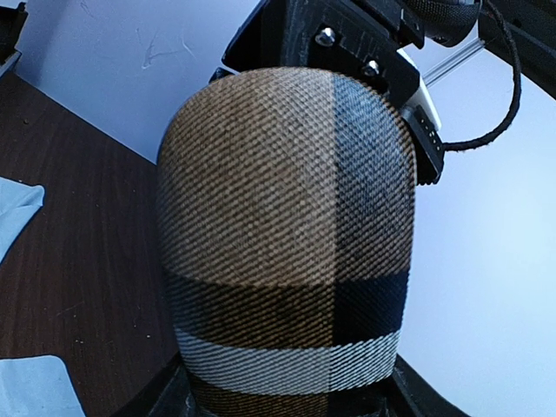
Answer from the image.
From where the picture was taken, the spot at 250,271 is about 5.7 cm away.
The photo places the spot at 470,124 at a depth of 64.7 cm.
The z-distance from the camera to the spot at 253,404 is 6.0 cm.
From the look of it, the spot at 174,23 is 42.9 cm from the camera.
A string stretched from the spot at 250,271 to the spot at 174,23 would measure 53.4 cm.
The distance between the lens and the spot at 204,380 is 6.5 cm.
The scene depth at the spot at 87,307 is 25.9 cm.
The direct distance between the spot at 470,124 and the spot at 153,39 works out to 76.1 cm.
